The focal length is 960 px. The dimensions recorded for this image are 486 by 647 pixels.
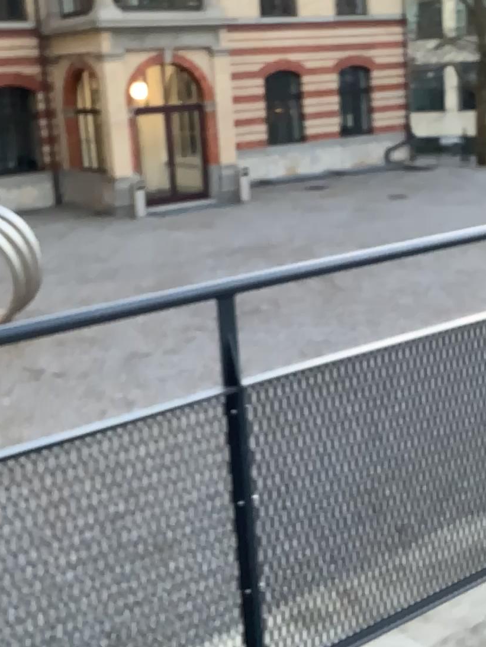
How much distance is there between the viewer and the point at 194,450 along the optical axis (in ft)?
6.22

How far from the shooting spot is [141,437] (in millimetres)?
1812

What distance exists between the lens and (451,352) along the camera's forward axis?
7.42 feet

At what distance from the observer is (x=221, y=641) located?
202cm

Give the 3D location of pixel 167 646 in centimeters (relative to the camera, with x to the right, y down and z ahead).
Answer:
(-14, 63, 194)

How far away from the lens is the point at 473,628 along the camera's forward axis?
2428 mm

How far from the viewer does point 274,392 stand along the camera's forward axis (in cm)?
198

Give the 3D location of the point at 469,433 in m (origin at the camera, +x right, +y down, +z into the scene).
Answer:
(0.55, 0.27, 2.34)

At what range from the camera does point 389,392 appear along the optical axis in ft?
7.12

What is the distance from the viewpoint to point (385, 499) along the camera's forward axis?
2.22 m

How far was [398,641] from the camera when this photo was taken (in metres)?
2.39
